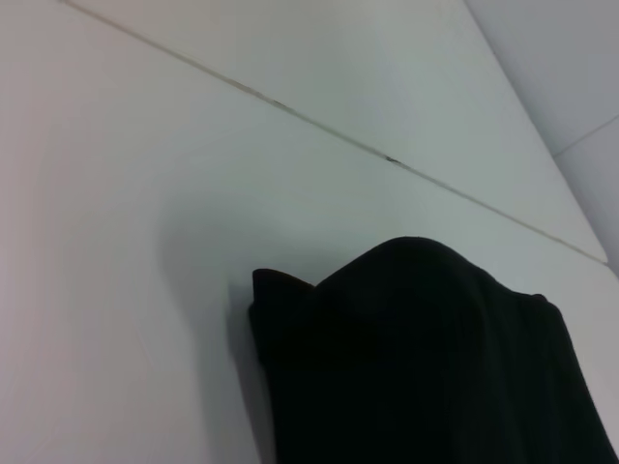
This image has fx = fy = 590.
The segment joining the surface at 131,400 and the surface at 476,24 has a length of 79.5 centimetres.
The segment joining the surface at 149,349 and the surface at 271,132 has a length of 15.3 centimetres.
The segment joining the surface at 129,367 and the surface at 553,42 has a length of 73.4 centimetres.
Measured from the camera, the farther of the surface at 476,24 and the surface at 149,349 is the surface at 476,24.
The additional distance from the camera to the surface at 553,42, beyond the surface at 131,400, is 57.4 centimetres.
